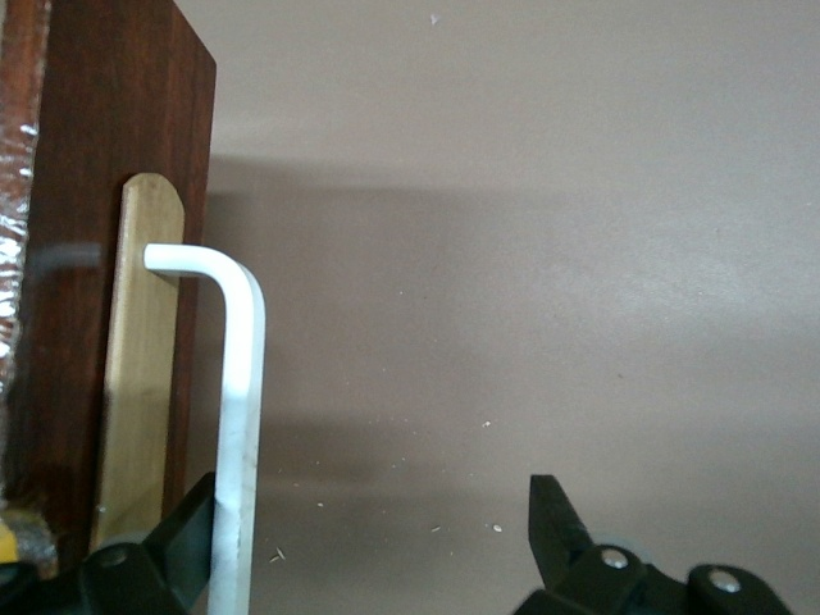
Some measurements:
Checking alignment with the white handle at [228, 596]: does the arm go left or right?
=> I'd say left.
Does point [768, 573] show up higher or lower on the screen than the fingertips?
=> In the picture, point [768, 573] appears lower than the fingertips.
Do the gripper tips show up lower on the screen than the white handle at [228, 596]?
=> No.
